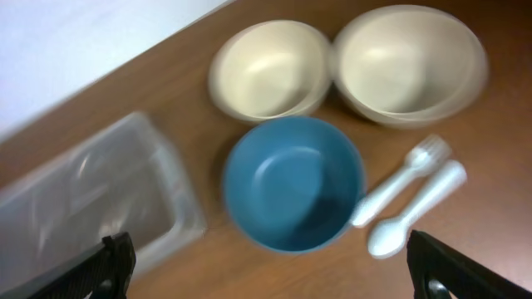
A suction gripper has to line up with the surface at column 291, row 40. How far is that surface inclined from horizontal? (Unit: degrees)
78 degrees
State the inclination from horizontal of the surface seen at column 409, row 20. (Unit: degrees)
74 degrees
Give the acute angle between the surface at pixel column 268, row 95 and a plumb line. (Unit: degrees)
89 degrees
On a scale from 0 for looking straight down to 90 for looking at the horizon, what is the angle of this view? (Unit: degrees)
24 degrees
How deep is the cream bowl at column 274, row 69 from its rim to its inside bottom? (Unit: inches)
3 inches
